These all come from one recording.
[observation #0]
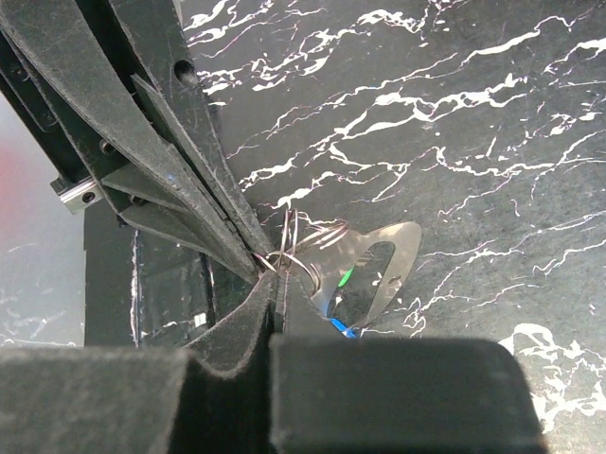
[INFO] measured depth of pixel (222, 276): 333 mm
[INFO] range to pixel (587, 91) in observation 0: 296 mm
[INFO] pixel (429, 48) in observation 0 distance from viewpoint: 360 mm
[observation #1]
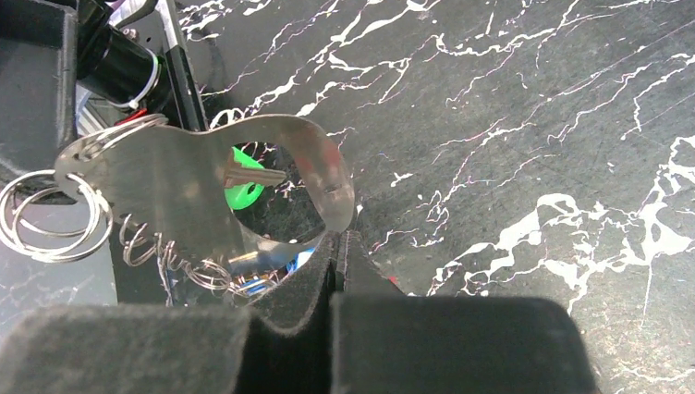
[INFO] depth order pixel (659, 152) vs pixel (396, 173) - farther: pixel (396, 173)
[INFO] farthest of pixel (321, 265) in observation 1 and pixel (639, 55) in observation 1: pixel (639, 55) in observation 1
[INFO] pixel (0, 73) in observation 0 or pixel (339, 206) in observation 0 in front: pixel (0, 73) in observation 0
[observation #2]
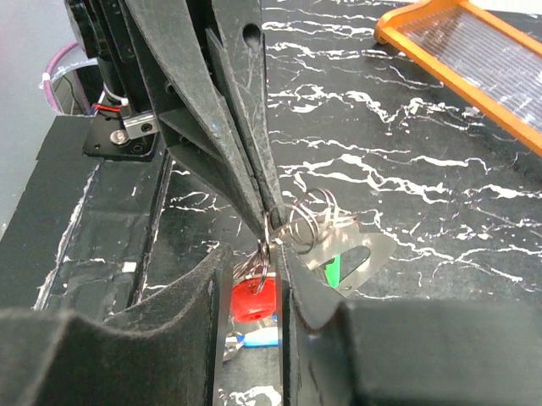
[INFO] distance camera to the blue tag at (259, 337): 276 mm
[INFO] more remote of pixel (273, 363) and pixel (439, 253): pixel (439, 253)
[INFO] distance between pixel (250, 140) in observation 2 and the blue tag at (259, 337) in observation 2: 179 mm
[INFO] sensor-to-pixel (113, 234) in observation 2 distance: 323 mm
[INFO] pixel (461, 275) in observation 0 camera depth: 272 mm
